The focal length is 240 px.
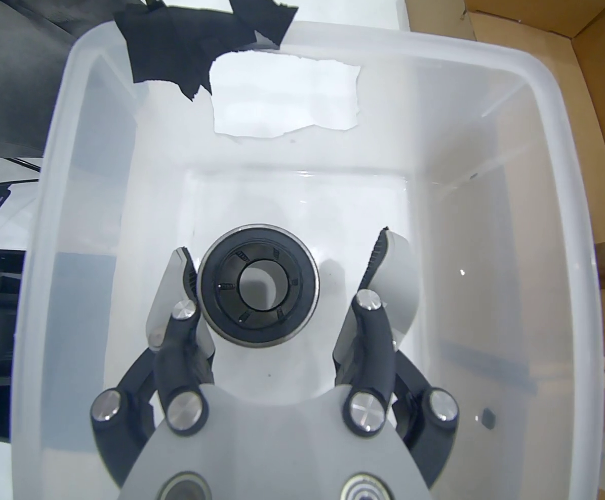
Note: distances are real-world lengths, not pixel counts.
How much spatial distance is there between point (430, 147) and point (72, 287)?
19.8cm

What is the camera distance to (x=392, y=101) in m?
0.119

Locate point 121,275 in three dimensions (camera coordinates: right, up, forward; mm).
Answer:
(-119, -17, 150)

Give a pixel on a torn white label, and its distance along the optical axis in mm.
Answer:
(285, 97), 115 mm

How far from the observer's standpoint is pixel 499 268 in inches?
4.61

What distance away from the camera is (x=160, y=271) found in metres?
0.160

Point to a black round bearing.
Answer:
(257, 285)

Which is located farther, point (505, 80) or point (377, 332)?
point (505, 80)

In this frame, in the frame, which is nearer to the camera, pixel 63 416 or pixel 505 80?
pixel 63 416

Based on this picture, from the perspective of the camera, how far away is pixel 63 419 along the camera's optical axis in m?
0.074

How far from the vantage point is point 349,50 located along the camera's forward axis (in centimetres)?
9.2

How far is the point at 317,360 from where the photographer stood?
0.542 feet

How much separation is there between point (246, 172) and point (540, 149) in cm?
16.5

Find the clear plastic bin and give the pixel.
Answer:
(53, 241)

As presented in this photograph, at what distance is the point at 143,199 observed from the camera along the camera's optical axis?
0.162 meters

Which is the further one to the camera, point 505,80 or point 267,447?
point 505,80

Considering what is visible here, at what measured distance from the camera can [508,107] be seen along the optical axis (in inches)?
4.31

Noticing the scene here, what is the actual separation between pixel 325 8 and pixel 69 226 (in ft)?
0.901

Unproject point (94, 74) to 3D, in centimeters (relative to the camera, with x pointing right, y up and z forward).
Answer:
(-8.1, 6.9, 8.3)

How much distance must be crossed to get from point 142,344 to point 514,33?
433mm
